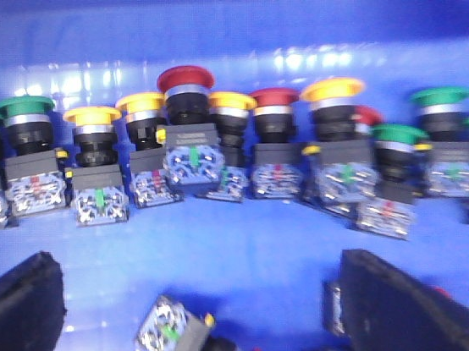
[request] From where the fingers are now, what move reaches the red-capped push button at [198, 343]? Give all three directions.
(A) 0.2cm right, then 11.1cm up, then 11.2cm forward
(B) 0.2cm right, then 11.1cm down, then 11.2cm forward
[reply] (B) 0.2cm right, then 11.1cm down, then 11.2cm forward
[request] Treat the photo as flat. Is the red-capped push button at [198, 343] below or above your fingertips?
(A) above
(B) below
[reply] (B) below
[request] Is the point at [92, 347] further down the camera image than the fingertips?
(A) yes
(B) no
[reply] (A) yes
